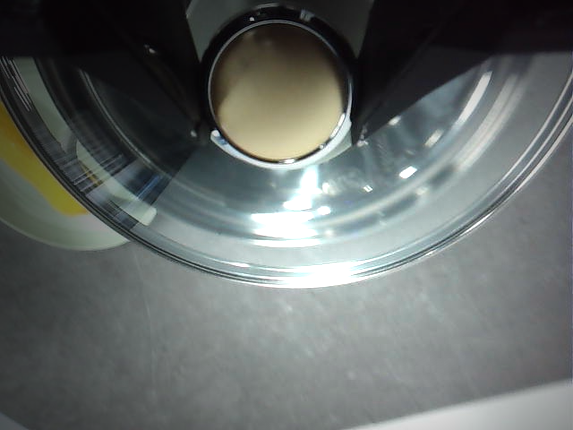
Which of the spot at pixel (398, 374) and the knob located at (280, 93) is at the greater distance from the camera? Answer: The spot at pixel (398, 374)
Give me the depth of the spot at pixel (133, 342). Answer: About 553 millimetres
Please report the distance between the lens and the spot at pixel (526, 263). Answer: About 426 millimetres
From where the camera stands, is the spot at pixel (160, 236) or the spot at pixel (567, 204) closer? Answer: The spot at pixel (160, 236)
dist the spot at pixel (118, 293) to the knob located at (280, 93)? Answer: About 461 millimetres
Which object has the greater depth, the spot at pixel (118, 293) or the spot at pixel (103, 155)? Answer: The spot at pixel (118, 293)
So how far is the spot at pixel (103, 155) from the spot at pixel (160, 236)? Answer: About 44 millimetres
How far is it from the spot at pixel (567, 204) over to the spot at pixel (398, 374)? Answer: About 300 millimetres
